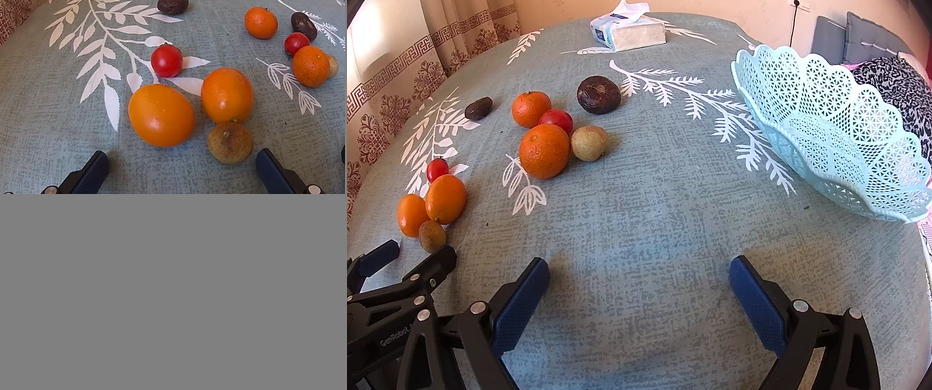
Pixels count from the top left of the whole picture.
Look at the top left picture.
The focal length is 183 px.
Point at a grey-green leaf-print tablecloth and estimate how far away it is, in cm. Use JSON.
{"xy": [35, 112], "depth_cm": 13.2}
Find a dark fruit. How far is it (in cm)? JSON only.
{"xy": [303, 25], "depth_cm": 17.1}
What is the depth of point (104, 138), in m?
0.120
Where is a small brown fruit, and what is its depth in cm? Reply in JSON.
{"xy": [230, 142], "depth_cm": 9.8}
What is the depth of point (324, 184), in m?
0.090
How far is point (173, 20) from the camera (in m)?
0.207
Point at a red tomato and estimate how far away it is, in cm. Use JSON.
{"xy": [166, 61], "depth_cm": 14.1}
